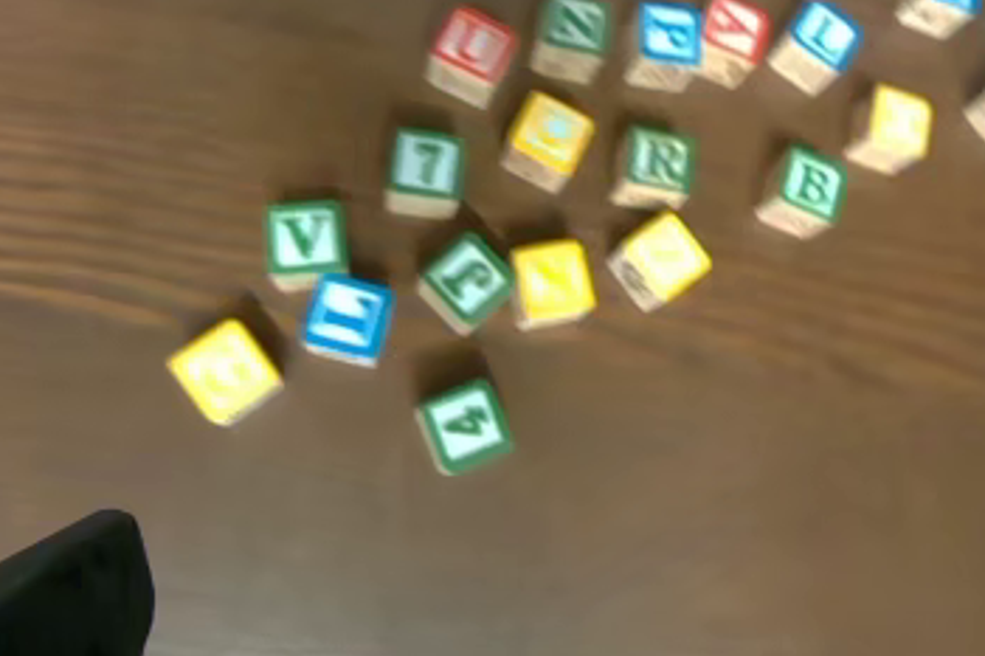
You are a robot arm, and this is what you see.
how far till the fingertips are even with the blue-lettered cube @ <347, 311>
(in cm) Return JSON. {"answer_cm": 25}
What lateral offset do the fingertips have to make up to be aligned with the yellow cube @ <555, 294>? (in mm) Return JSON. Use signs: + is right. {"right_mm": -12}
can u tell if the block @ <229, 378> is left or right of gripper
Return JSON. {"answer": "left"}
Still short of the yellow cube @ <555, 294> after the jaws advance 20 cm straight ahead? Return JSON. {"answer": true}
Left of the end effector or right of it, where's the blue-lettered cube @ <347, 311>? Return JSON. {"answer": "left"}
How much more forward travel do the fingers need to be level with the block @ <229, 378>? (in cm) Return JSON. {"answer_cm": 23}
